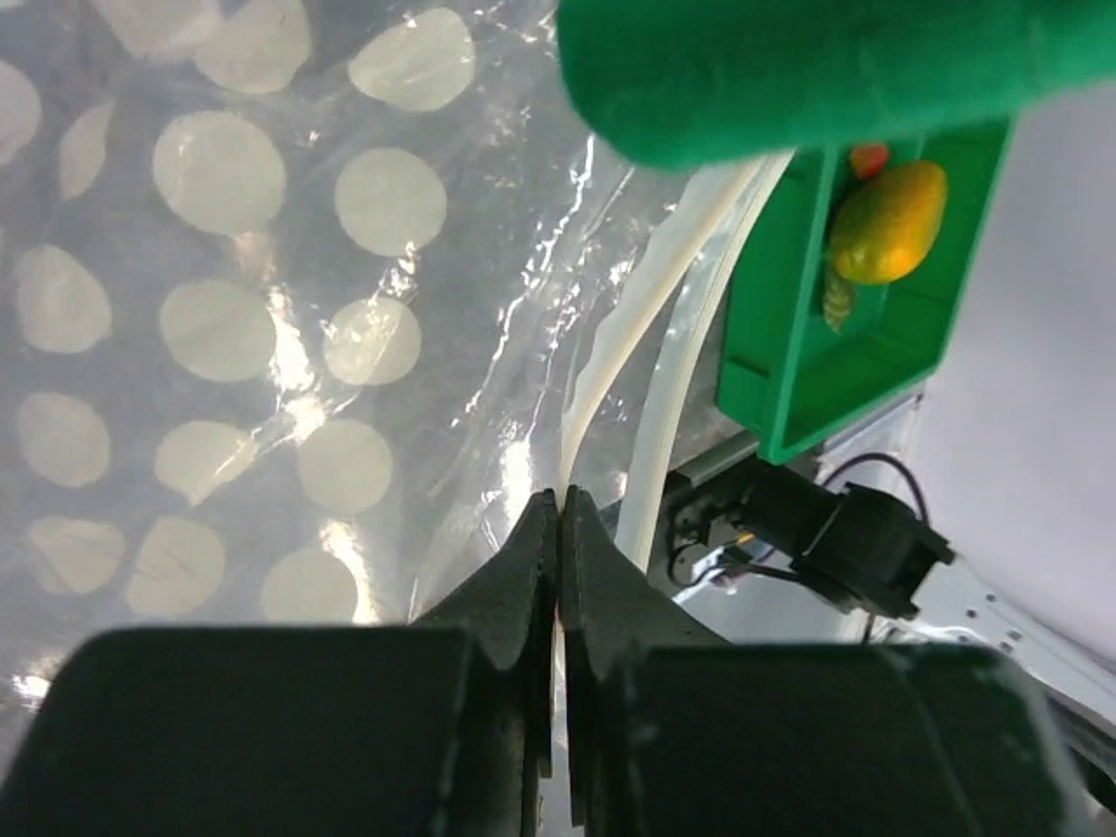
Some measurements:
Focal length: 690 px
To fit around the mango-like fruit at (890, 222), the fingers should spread 0.066m.
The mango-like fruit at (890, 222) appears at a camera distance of 0.447m.
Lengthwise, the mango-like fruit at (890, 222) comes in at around 0.103m.
